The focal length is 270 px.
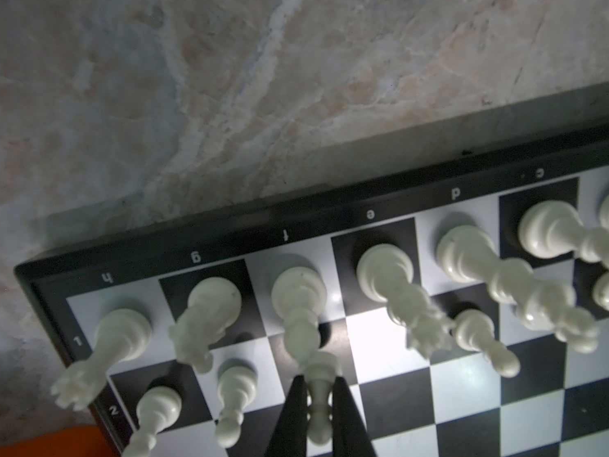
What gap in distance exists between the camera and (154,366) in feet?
0.361

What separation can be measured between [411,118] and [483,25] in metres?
0.039

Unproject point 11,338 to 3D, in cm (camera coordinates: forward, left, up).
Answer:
(12.3, 12.5, -4.4)

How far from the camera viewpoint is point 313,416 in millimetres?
83

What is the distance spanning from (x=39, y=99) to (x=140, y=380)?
0.335ft

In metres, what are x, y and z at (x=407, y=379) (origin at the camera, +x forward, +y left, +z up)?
(0.117, -0.045, -0.061)

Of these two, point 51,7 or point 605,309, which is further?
point 605,309

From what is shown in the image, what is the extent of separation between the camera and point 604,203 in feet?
0.328

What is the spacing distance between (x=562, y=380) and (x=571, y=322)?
0.327ft

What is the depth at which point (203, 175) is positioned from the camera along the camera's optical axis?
0.357ft

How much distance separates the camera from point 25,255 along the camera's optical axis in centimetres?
11.4

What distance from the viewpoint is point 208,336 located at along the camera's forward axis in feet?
0.271

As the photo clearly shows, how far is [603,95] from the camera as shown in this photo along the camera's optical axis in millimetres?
107

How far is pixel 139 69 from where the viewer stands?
0.324ft

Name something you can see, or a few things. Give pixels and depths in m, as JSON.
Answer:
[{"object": "white pawn", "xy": [321, 407], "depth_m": 0.084}]

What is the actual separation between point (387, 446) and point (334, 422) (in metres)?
0.079
